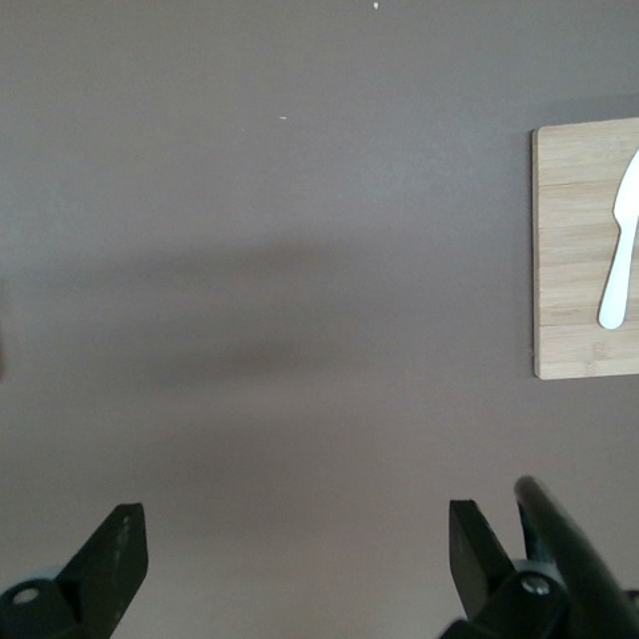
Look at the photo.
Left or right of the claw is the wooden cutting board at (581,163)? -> right
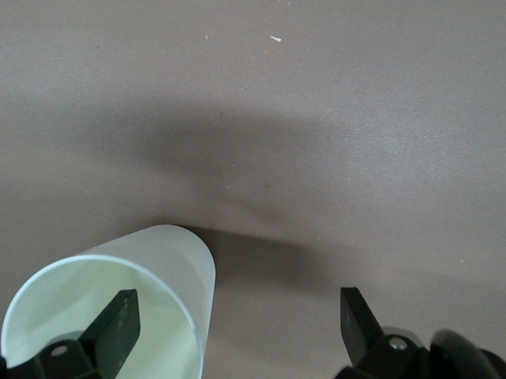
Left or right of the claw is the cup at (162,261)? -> left
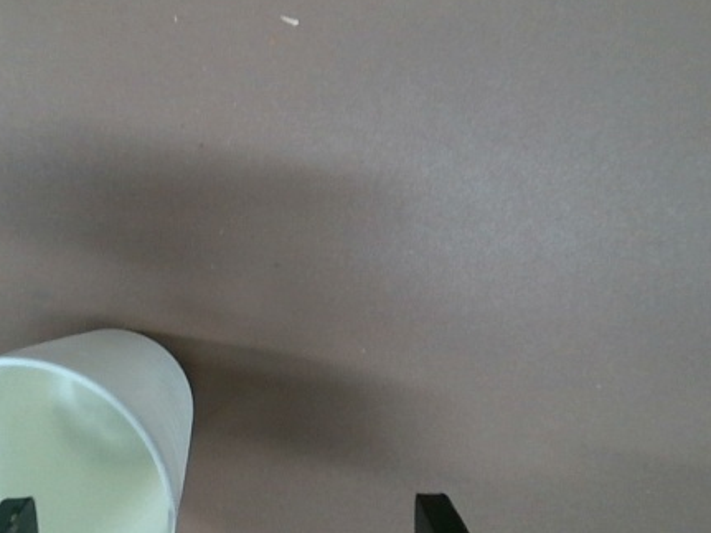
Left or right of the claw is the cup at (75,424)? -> left
